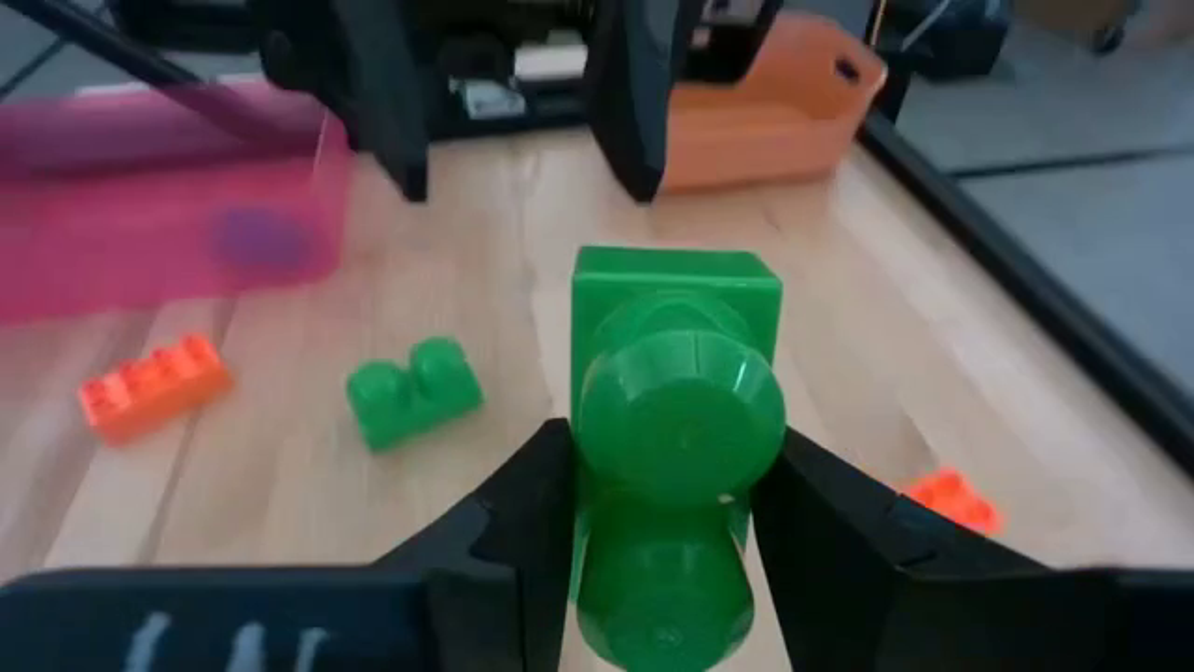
> Give me the range from the camera to the orange block located at (x=172, y=381). Report lengths in inches.
12.2
> Tell me how far it is between the orange block located at (x=172, y=381) and the green block located at (x=403, y=402). Report lengths in inches.
5.0
> What does the orange block located at (x=172, y=381) measure across, in inches?
1.3
